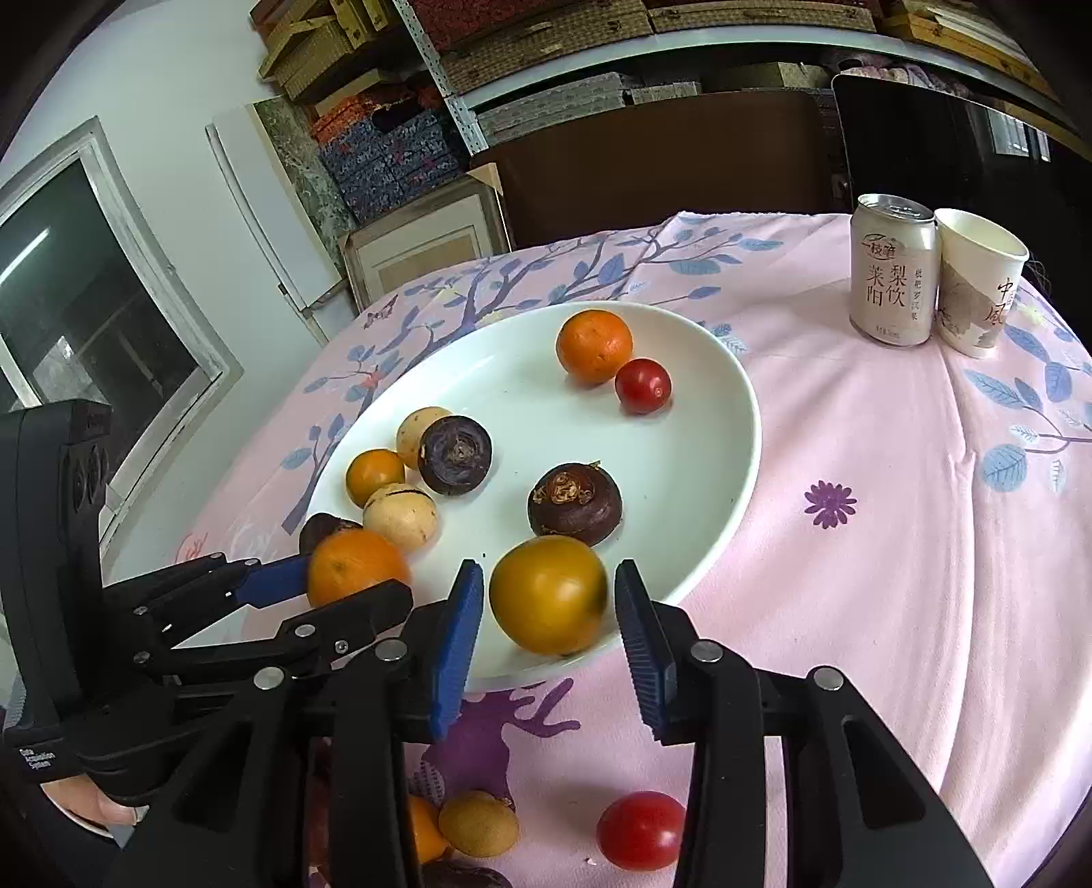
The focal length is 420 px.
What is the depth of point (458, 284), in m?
0.471
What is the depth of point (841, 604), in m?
0.128
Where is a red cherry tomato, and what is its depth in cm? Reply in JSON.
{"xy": [642, 383], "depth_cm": 21.0}
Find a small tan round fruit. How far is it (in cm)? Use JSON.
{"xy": [407, 442], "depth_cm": 23.3}
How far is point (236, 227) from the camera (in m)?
0.882
